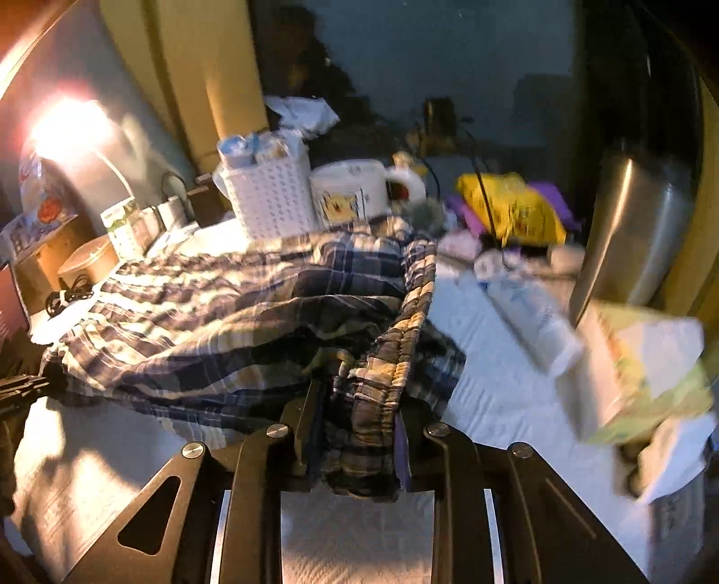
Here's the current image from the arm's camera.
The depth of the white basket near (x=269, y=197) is 301 millimeters.
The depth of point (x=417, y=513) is 118 millimeters.
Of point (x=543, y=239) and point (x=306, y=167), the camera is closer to point (x=543, y=239).
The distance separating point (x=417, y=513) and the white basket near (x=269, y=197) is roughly 334 millimeters.
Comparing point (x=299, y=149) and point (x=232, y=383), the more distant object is point (x=299, y=149).
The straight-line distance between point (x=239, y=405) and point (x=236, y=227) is 334 millimeters.
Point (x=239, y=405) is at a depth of 126 millimeters.
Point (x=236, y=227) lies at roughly 384 millimeters from the camera.
